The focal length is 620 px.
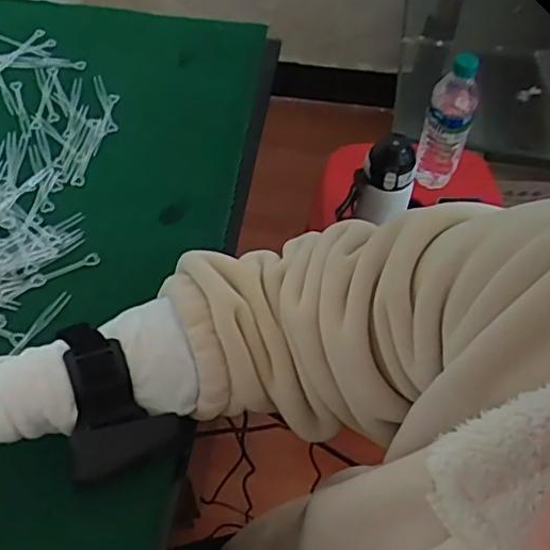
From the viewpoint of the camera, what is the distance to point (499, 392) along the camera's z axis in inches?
11.03

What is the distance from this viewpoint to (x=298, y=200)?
159.4 cm

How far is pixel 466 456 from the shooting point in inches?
7.26

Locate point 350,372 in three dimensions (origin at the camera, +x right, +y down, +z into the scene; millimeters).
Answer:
(45, 59, 375)

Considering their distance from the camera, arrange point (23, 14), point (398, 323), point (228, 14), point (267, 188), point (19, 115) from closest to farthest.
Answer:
point (398, 323) → point (19, 115) → point (23, 14) → point (267, 188) → point (228, 14)

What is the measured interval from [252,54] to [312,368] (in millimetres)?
443

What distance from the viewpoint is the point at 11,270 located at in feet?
1.66

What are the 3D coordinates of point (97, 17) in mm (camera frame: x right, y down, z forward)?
(-205, -297, 728)

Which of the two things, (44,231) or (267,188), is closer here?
(44,231)

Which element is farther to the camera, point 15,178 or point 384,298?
point 15,178

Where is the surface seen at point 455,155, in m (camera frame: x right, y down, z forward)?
(0.265, -0.176, 0.916)

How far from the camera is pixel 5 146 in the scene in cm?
58.8

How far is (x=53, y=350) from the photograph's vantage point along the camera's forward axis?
393 mm

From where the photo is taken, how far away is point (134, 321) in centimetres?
41.1

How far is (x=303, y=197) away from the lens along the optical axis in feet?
5.21

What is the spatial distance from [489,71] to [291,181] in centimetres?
53.5

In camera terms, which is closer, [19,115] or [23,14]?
[19,115]

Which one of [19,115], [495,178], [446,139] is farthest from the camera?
[495,178]

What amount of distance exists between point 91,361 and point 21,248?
17.8cm

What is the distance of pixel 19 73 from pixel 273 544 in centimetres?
53.4

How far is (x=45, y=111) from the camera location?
622mm

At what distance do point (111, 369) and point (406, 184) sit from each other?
53.1 centimetres

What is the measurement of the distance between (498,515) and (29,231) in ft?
1.49
